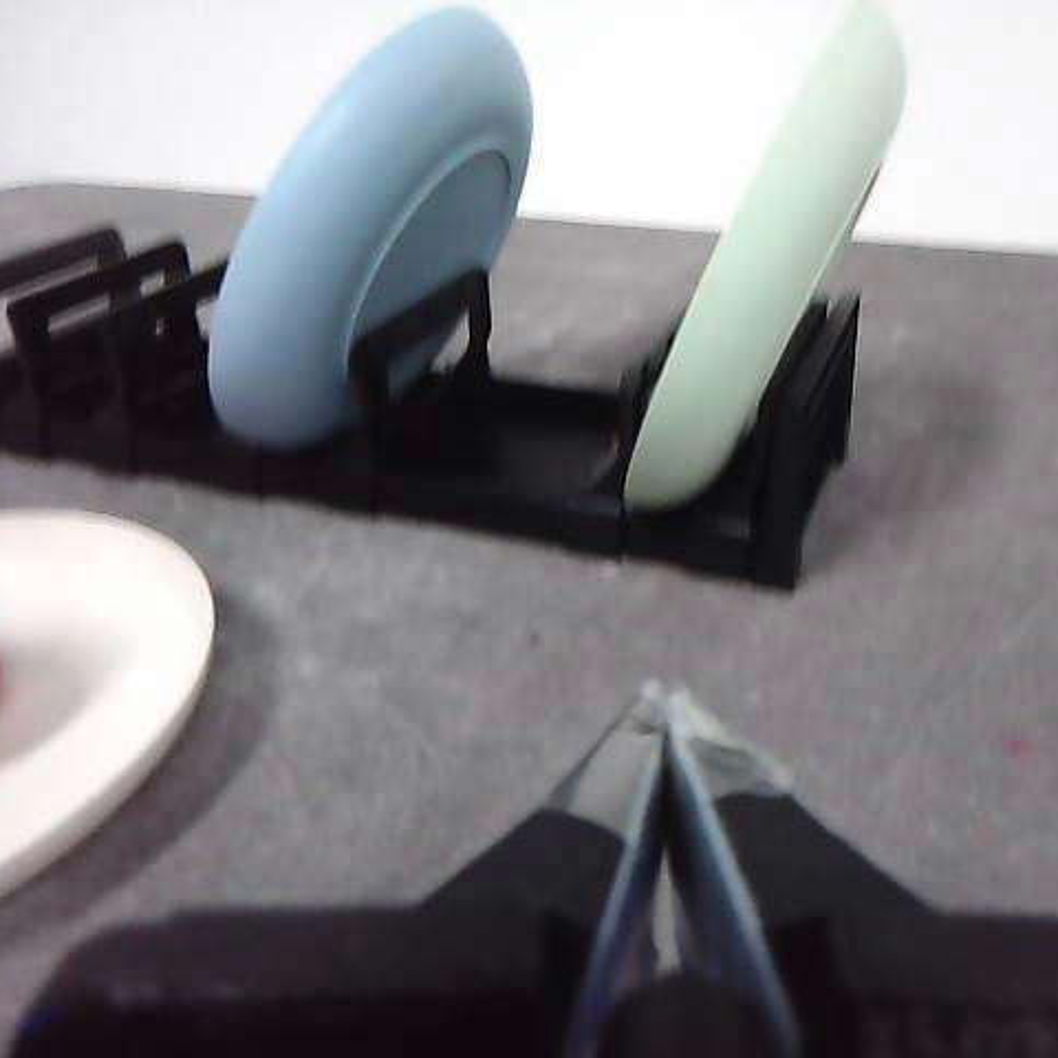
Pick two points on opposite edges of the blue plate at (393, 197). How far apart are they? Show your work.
Physical size ≈ 18.4 cm
Edge pixels: (225, 427), (511, 46)
Size in pixels = √((511 − 225)² + (427 − 46)²) = 476 px
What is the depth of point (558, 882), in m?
0.083
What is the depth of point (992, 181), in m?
0.719
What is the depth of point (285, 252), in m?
0.327
